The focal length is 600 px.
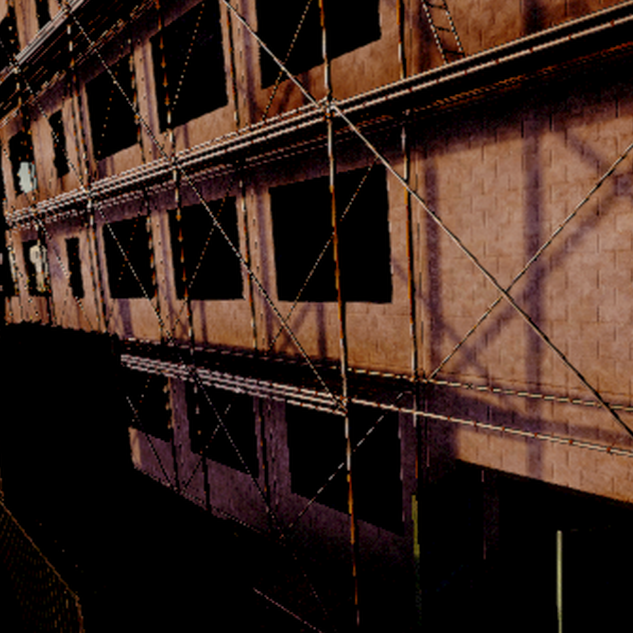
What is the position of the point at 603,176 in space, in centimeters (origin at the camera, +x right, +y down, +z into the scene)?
(316, -154, 735)

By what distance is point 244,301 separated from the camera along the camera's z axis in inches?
507

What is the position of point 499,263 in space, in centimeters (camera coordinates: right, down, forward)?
(241, -69, 857)

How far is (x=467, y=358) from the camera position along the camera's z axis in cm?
910

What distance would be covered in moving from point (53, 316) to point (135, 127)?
7419mm

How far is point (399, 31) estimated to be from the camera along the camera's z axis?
8963 millimetres

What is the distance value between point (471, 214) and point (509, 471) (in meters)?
3.64

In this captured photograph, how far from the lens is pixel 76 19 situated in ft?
42.8

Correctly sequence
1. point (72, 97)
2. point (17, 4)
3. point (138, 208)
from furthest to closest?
point (17, 4) → point (72, 97) → point (138, 208)

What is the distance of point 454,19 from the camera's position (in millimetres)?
8637

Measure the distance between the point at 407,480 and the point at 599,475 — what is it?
3.12m

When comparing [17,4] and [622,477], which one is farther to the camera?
[17,4]

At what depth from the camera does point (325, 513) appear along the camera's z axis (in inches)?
465

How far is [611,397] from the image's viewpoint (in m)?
7.74

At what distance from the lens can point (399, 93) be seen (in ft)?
23.8

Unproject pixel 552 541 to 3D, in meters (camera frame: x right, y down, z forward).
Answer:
(4.52, 4.42, 12.24)

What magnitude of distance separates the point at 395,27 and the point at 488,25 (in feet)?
5.03

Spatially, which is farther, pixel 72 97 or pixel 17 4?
pixel 17 4

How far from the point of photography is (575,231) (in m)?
7.83

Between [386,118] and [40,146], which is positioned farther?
[40,146]

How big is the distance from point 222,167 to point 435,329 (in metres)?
5.80

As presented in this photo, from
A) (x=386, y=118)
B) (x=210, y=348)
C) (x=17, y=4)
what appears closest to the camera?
(x=386, y=118)

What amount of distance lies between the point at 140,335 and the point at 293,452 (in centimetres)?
655
